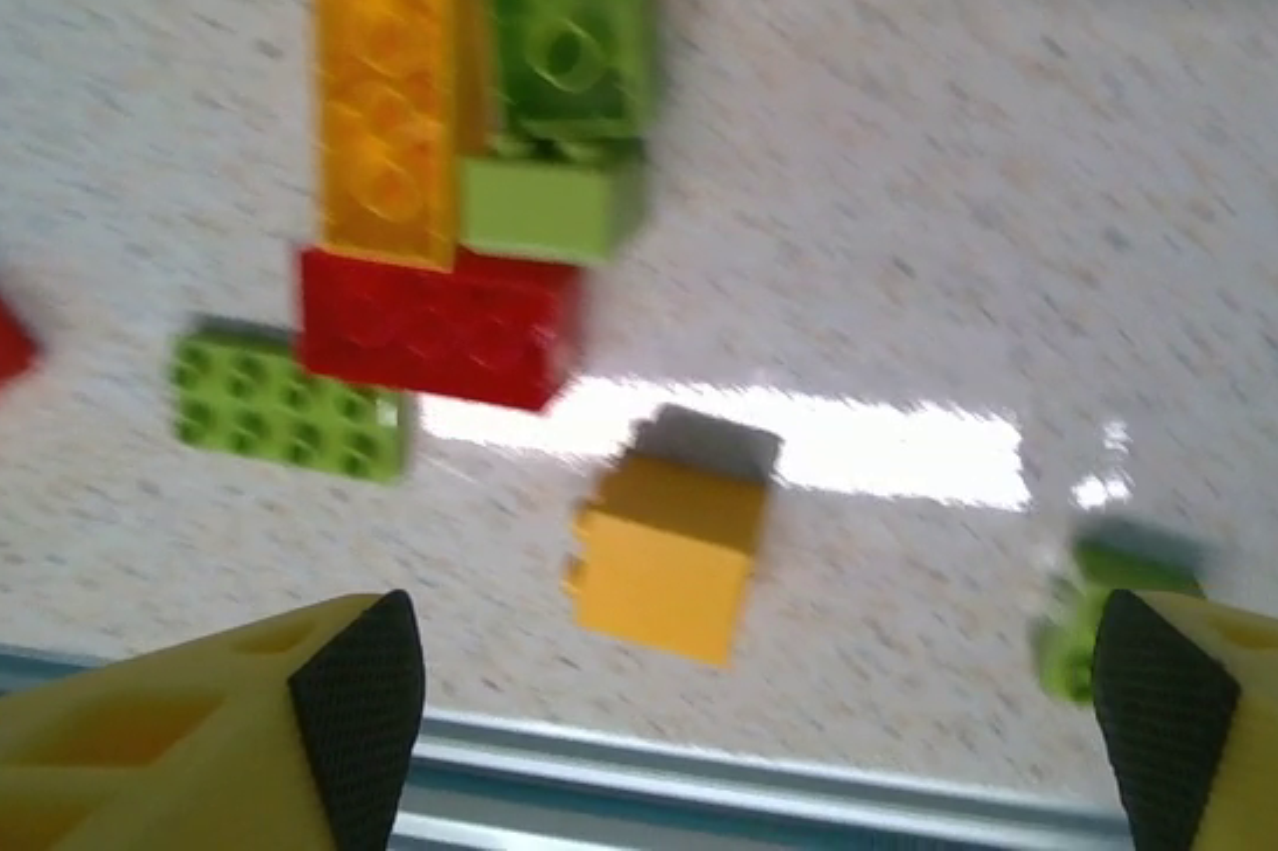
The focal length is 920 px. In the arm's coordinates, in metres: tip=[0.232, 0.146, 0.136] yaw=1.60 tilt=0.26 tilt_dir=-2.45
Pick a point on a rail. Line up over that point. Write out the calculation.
Rail: pixel (697, 760)
Spot straight below the gripper: (842, 309)
Gap right in the image ≈ -0.039 m
Gap up in the image ≈ -0.137 m
Image right, in the arm's axes = (cos(yaw), sin(yaw)) = (cos(1.60), sin(1.60)) = (-0.029, 1.000)
Image up, in the arm's axes = (-sin(yaw), cos(yaw)) = (-1.000, -0.029)
Move = gap right * image right + gap up * image up = -0.039 * (-0.029, 1.000) + (-0.137) * (-1.000, -0.029) = (0.138, -0.035) m
Goal = tip + move = (0.232, 0.146) + (0.138, -0.035) = (0.370, 0.111) m
Length of the move = sqrt(0.138^2 + (-0.035)^2) = 0.142 m
Lined up before the move (within 0.02 m)? 0.142 >= 0.02, so no
